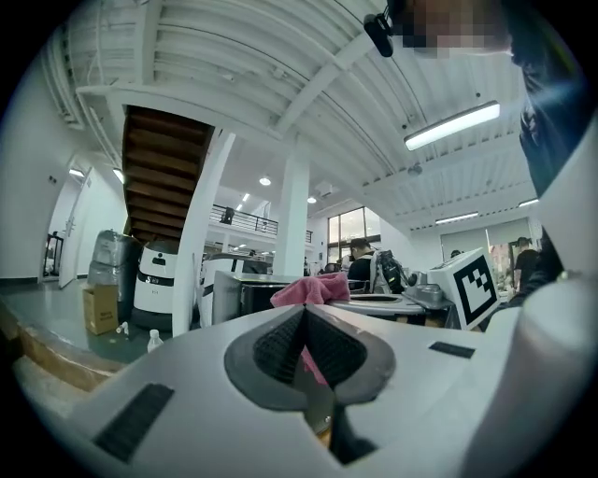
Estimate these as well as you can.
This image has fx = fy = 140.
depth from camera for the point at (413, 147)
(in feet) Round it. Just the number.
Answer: 4
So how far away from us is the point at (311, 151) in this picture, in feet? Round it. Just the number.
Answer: 6
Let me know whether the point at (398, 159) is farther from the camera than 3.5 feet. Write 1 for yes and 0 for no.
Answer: 1
